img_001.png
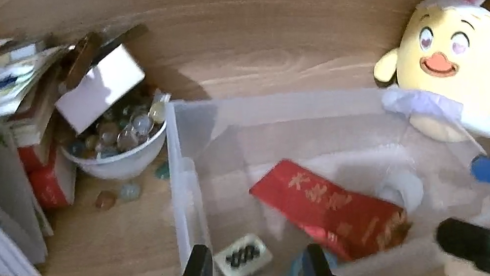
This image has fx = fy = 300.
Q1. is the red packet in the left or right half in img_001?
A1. right

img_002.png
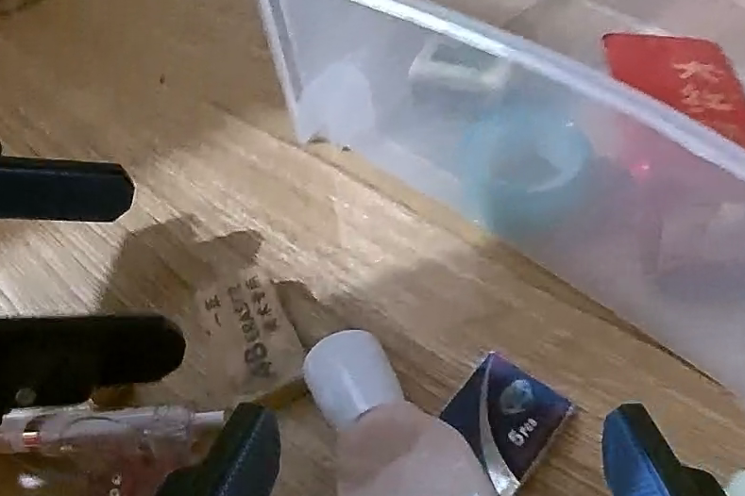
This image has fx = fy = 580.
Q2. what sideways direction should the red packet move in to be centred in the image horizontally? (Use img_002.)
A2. left

